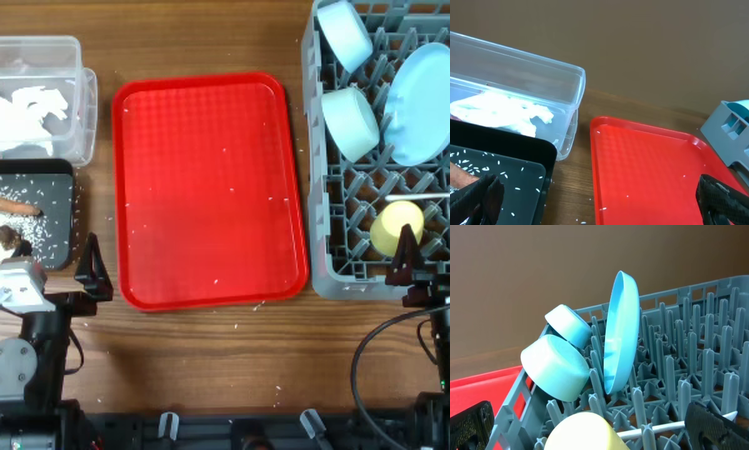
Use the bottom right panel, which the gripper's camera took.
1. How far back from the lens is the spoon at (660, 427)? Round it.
That's 24 centimetres.
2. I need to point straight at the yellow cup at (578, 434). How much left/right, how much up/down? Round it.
Translate 1 centimetre left and 7 centimetres down.
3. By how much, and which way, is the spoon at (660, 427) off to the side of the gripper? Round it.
Should be 8 centimetres right.
